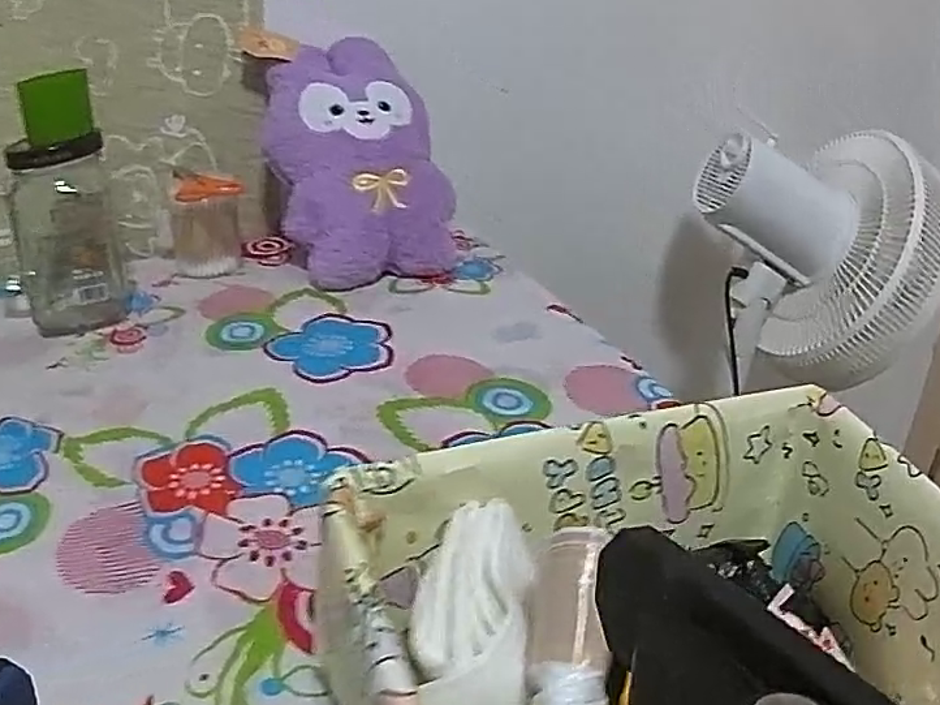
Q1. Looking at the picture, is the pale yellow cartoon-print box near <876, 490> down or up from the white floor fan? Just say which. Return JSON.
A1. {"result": "down"}

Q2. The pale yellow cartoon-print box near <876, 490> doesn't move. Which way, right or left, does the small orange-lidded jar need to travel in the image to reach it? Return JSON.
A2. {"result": "right"}

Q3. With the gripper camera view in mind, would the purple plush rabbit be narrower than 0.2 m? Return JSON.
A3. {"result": true}

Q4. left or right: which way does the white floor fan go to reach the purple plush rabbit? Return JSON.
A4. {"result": "left"}

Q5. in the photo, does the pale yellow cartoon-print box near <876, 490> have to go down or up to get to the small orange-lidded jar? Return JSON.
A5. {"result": "up"}

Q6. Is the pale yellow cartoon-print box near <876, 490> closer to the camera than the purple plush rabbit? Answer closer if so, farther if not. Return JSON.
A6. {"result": "closer"}

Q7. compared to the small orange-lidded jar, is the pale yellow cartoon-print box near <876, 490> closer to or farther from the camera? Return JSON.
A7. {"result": "closer"}

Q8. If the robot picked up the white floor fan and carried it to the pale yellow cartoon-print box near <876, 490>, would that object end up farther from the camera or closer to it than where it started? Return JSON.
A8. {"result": "closer"}

